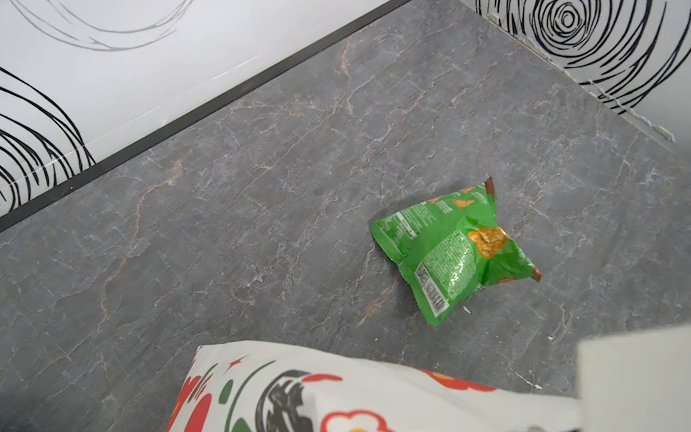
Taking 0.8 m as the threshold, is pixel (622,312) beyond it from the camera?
No
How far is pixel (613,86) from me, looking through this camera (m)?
Estimated at 0.578 m.
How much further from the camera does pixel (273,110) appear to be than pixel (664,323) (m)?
It's 0.119 m deeper.
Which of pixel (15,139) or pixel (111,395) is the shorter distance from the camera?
Pixel (111,395), I think.
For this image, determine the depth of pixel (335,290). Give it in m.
0.388 m, roughly.
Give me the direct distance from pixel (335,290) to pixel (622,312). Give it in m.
roughly 0.293 m
